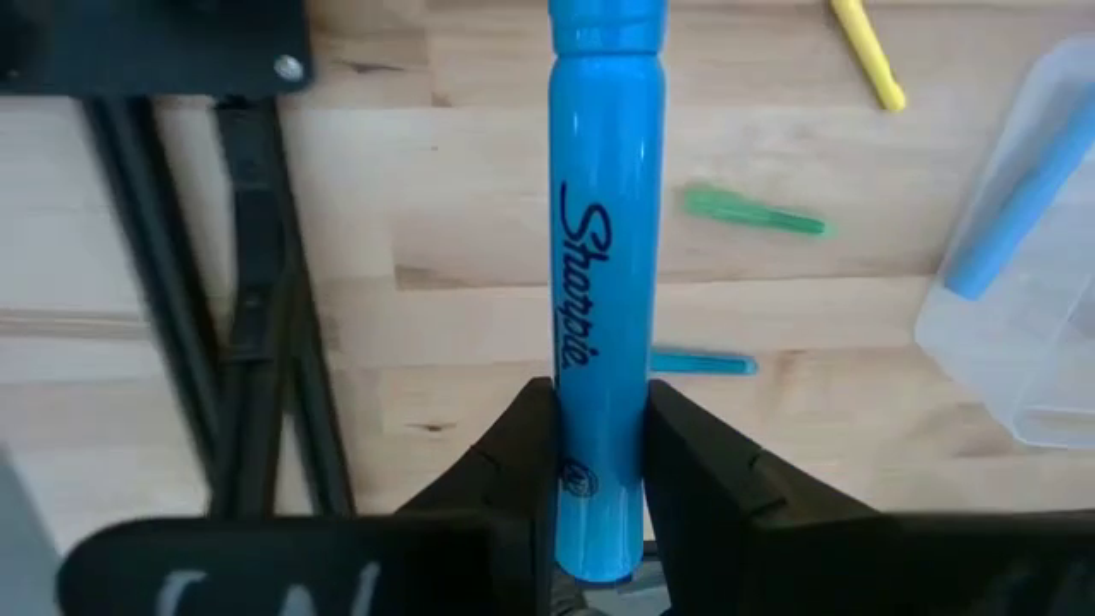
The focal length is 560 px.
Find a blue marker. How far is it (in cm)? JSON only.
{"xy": [606, 31], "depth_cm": 7.2}
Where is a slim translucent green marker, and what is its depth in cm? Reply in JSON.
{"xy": [716, 204], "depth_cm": 29.0}
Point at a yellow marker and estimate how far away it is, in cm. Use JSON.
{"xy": [887, 96], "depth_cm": 26.8}
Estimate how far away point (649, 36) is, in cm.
7.4
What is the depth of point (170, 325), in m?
0.271
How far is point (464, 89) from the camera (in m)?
0.256
